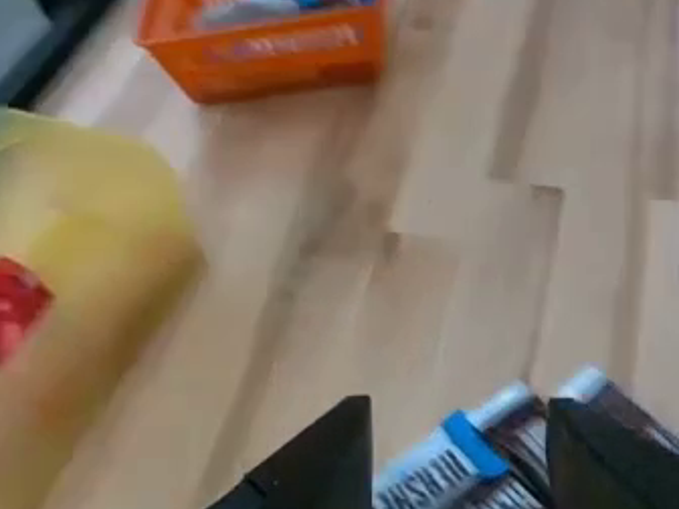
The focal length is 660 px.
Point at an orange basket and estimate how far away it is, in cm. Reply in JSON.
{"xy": [318, 49], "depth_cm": 39.0}
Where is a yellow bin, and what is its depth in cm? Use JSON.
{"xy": [43, 192], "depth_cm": 37.4}
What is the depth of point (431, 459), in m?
0.266
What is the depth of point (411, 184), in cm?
36.4
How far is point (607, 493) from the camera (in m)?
0.082
